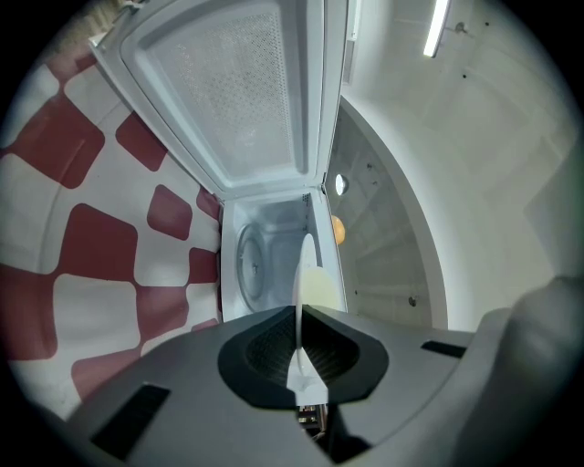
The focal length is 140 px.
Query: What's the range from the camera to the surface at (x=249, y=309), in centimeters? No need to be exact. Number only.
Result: 29
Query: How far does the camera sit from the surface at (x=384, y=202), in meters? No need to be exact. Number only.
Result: 2.88
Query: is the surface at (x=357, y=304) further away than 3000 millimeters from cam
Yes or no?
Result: yes
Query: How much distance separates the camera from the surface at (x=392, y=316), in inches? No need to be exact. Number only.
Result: 111
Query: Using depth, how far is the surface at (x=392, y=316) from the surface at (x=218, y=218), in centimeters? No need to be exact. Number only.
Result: 429
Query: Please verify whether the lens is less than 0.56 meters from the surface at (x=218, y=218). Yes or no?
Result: yes
